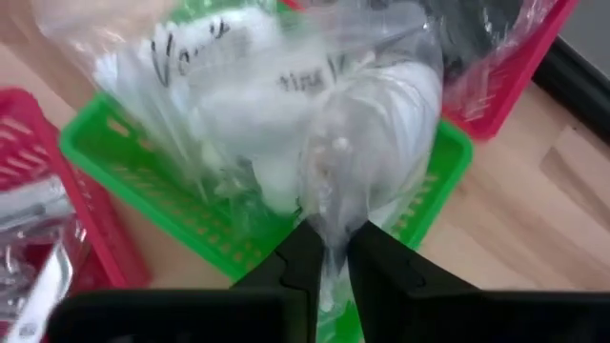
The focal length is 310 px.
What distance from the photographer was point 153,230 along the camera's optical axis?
0.589ft

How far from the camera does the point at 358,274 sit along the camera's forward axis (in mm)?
87

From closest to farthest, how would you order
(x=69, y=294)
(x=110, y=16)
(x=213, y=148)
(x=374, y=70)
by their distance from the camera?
(x=374, y=70)
(x=213, y=148)
(x=69, y=294)
(x=110, y=16)

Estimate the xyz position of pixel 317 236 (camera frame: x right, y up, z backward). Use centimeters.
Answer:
(0.3, -1.7, -8.6)

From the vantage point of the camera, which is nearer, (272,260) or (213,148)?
(272,260)

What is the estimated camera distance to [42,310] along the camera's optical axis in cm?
15.4

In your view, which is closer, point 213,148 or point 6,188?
point 213,148

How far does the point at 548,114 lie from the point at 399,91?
0.581ft

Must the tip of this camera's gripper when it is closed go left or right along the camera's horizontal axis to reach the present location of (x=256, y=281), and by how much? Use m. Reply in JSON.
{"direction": "left", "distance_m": 0.020}

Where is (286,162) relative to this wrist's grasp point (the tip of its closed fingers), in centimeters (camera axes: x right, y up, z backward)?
(-1.8, 2.3, -1.2)

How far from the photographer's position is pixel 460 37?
0.514 ft

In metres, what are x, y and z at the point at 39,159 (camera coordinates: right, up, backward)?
(-0.145, 0.008, -0.166)

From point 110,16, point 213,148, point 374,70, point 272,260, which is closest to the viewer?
point 272,260

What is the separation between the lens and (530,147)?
8.26 inches

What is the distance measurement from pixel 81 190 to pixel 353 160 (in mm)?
117

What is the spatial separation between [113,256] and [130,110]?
0.206ft

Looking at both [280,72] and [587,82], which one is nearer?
[280,72]

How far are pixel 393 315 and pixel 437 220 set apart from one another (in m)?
0.15

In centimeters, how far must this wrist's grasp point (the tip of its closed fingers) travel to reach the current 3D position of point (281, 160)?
3.3

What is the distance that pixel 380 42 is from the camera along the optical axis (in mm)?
122

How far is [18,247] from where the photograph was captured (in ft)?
0.54

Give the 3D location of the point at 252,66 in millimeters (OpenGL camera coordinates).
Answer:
(-21, 43, -122)

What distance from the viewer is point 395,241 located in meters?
0.08

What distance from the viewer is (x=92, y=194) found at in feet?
0.47

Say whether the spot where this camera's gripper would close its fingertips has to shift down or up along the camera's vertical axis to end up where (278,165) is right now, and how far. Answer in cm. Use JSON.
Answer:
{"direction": "up", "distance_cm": 2.2}

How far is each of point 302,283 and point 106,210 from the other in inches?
5.51

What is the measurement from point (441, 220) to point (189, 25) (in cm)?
17.7
